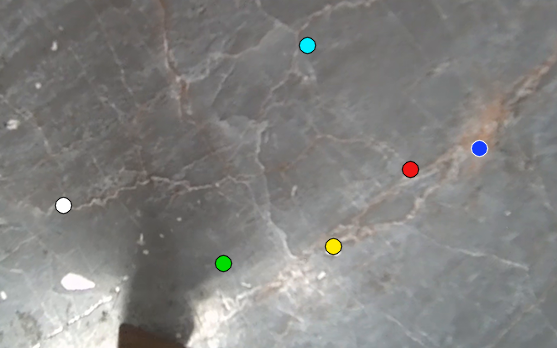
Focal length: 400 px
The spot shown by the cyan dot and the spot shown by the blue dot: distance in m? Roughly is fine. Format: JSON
{"answer_m": 0.06}
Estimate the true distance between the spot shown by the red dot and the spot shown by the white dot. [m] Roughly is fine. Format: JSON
{"answer_m": 0.10}
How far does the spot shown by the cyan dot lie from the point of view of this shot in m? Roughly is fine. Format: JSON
{"answer_m": 0.11}
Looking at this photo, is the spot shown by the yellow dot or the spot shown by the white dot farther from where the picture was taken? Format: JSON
{"answer": "spot shown by the yellow dot"}
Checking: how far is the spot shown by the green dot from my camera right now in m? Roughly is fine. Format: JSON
{"answer_m": 0.12}
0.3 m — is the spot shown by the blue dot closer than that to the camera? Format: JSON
{"answer": true}
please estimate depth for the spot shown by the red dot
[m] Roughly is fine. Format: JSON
{"answer_m": 0.13}
